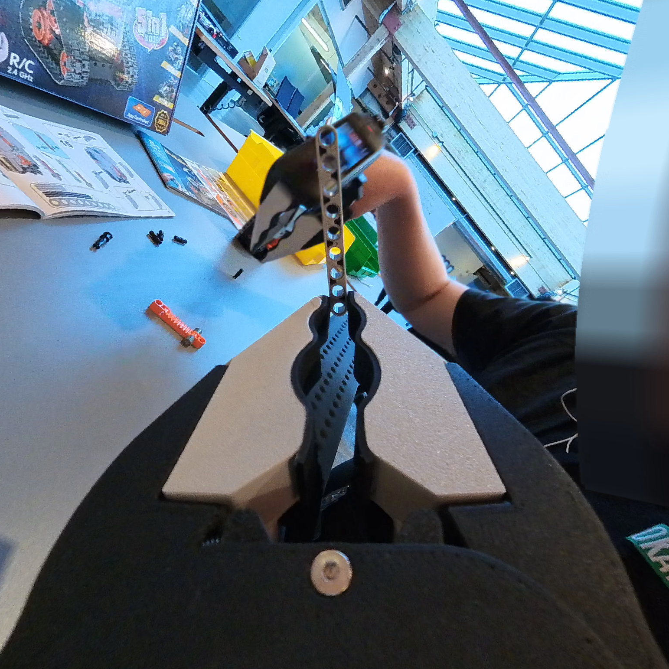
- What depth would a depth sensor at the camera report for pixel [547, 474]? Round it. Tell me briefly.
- The range from the camera to pixel [547, 474] is 3 inches.
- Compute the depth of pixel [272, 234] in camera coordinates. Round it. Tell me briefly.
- The scene depth at pixel [272, 234] is 17 inches.
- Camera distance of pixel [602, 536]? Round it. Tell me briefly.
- The camera is separated from pixel [602, 536] by 2 inches.
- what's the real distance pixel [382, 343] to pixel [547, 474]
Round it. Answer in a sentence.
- A string stretched from pixel [382, 343] to pixel [547, 474] would measure 2 inches.
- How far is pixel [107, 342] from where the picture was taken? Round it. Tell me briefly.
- The camera sees pixel [107, 342] at a depth of 10 inches.
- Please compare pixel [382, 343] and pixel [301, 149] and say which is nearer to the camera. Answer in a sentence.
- Measured from the camera, the closer of pixel [382, 343] and pixel [301, 149] is pixel [382, 343].
